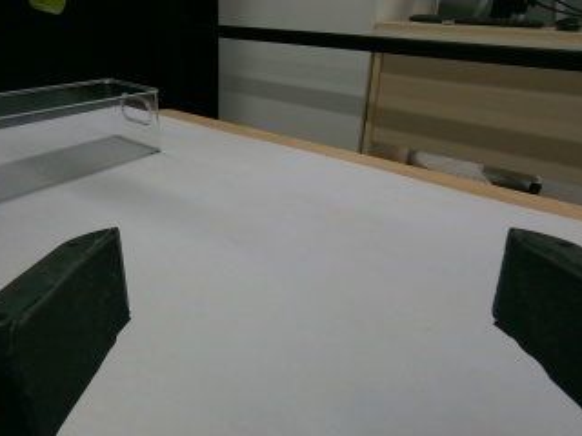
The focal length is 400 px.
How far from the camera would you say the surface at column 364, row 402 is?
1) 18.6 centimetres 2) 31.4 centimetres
1
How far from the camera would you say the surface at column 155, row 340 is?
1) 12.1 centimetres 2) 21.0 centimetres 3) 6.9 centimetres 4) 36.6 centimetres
2
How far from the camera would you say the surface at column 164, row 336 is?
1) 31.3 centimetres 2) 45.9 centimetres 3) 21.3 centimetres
3
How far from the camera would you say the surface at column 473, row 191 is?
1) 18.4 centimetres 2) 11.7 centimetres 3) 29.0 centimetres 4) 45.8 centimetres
4
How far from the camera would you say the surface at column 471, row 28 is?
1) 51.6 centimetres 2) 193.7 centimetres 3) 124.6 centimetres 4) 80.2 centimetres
3
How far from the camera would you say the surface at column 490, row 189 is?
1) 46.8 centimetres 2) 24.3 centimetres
1
